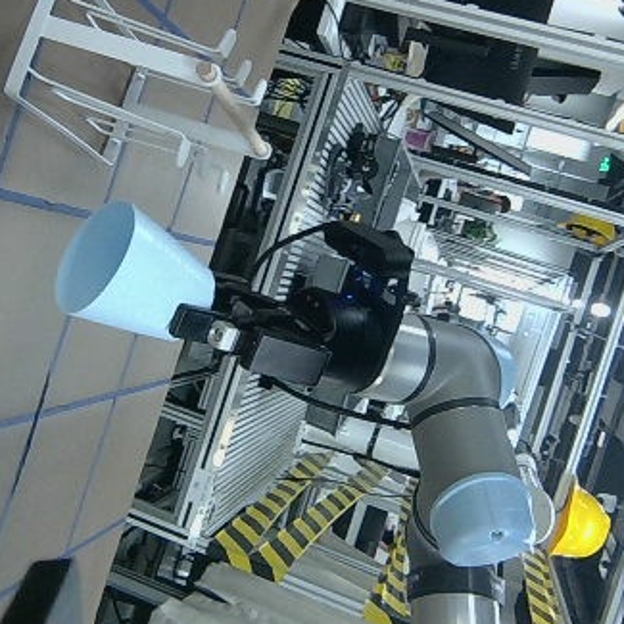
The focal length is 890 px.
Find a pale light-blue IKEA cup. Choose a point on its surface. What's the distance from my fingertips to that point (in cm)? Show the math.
Where the fingertips would meet: pixel (346, 572), depth: about 16.0 cm
Pale light-blue IKEA cup: pixel (125, 277), depth: about 54.7 cm
Ahead = object depth - fingertip depth = 54.7 - 16.0 = 38.7 cm
Right of the fingertips: about -10.6 cm
Down from the fingertips: about -4.3 cm
Distance = sqrt(ahead^2 + right^2 + down^2) = sqrt(38.7^2 + (-10.6)^2 + (-4.3)^2) = 40.4 cm
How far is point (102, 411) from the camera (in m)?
1.231
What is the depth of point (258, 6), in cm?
132.8
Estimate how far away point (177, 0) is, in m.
1.043
